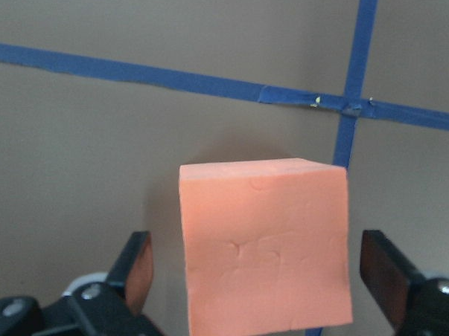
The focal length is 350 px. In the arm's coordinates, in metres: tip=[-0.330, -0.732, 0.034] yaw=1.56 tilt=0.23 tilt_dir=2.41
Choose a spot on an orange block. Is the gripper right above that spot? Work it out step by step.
Orange block: pixel (266, 221)
Where the gripper would land: (255, 240)
Offset right in the image ≈ -0.003 m
Offset up in the image ≈ 0.018 m
Image right, in the arm's axes = (cos(yaw), sin(yaw)) = (cos(1.56), sin(1.56)) = (0.011, 1.000)
Image up, in the arm's axes = (-sin(yaw), cos(yaw)) = (-1.000, 0.011)
Move = offset right × image right + offset up × image up = -0.003 × (0.011, 1.000) + 0.018 × (-1.000, 0.011) = (-0.018, -0.003) m
Target = tip + move = (-0.330, -0.732) + (-0.018, -0.003) = (-0.348, -0.735) m
Distance to move = √((-0.018)² + (-0.003)²) = 0.018 m
Lined up (within 0.02 m)? 0.018 < 0.02, so yes
